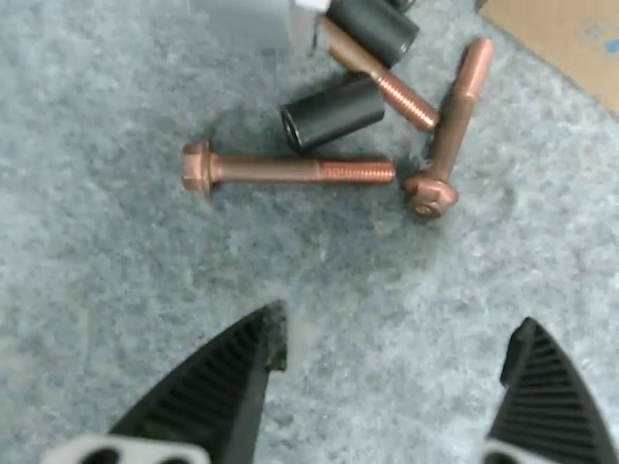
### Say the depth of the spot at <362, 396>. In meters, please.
The camera is 0.152 meters from the spot at <362, 396>.

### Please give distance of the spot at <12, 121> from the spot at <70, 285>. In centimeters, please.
6.1 centimeters

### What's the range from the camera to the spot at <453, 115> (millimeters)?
The depth is 164 millimeters.

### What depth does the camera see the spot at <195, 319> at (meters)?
Estimated at 0.149 meters.

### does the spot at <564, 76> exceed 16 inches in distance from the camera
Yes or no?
no

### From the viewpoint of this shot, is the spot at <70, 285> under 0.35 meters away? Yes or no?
yes

